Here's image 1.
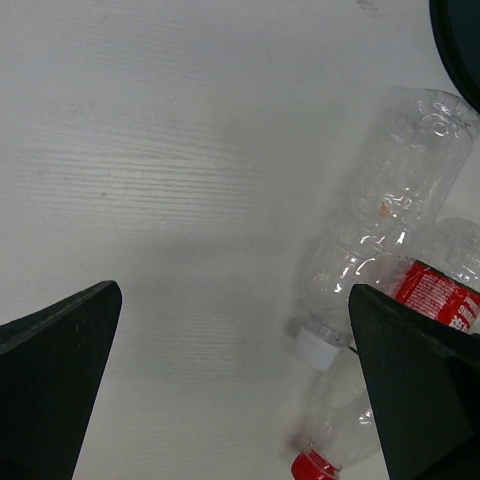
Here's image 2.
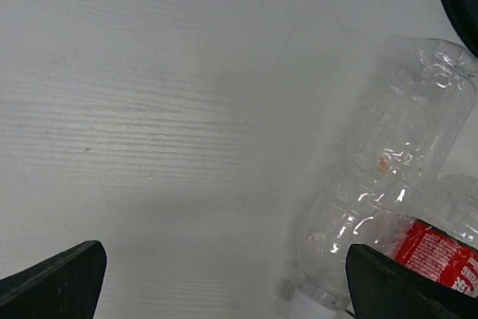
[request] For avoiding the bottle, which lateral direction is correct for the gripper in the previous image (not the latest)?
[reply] left
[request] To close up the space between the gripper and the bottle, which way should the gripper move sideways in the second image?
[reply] right
